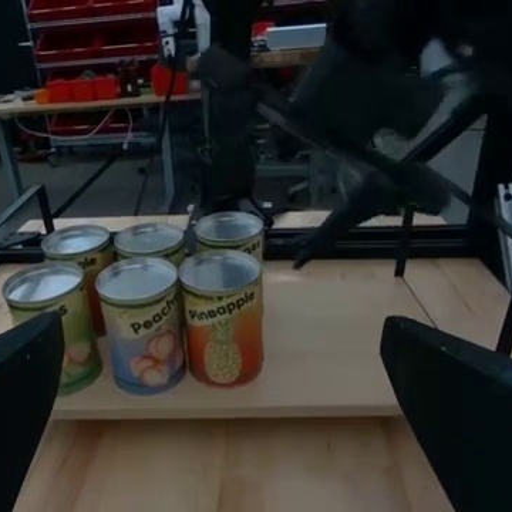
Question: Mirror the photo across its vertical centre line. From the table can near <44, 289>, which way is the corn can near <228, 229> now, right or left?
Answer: left

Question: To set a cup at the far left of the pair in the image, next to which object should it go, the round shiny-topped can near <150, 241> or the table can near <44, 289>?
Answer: the table can

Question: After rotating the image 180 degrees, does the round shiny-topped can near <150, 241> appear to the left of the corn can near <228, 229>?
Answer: no

